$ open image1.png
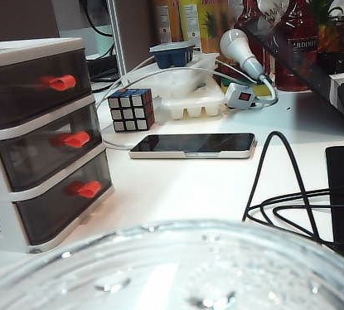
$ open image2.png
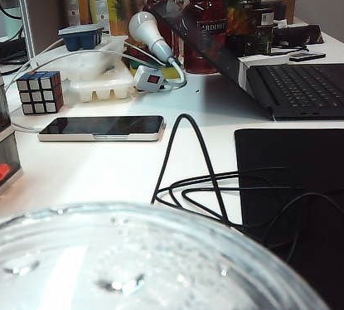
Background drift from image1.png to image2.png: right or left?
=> left
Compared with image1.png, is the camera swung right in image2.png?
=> yes
